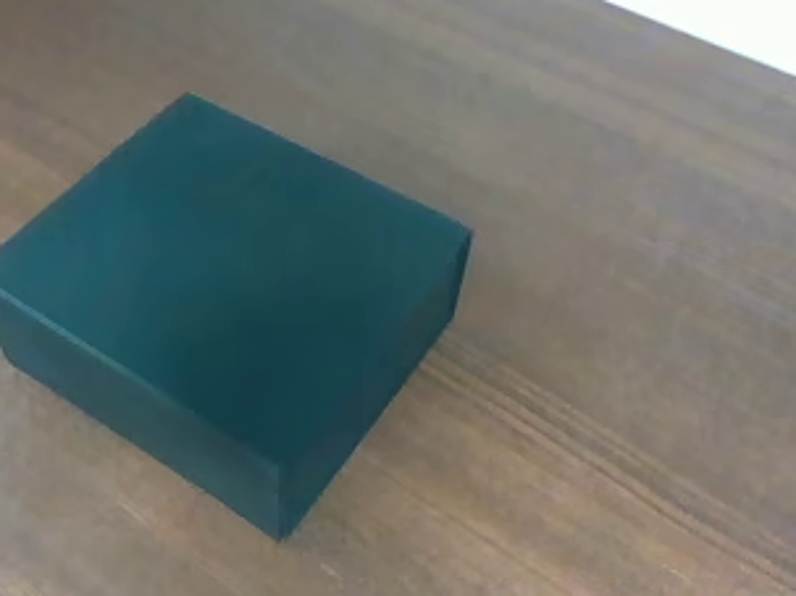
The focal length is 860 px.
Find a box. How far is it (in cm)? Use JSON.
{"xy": [219, 298], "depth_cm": 44.1}
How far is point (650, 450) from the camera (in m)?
0.488
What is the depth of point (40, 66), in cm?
67.5
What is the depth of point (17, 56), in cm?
68.3
